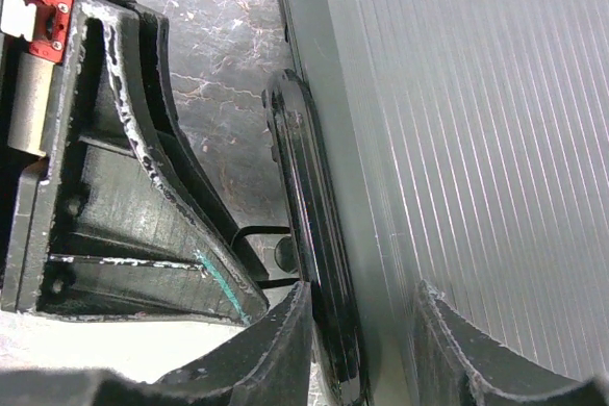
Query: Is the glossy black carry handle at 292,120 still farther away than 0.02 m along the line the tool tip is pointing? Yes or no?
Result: Yes
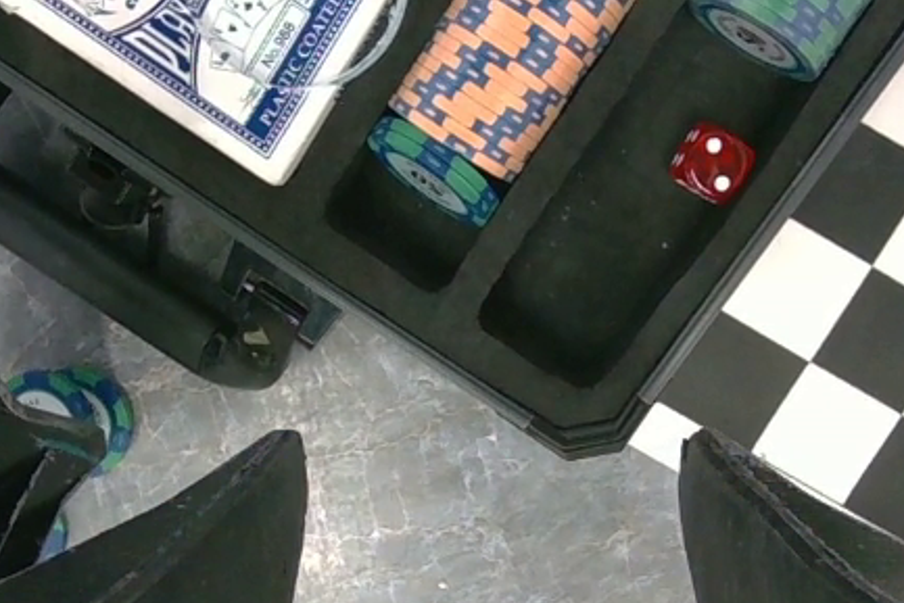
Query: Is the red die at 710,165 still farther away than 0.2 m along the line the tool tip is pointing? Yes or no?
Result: No
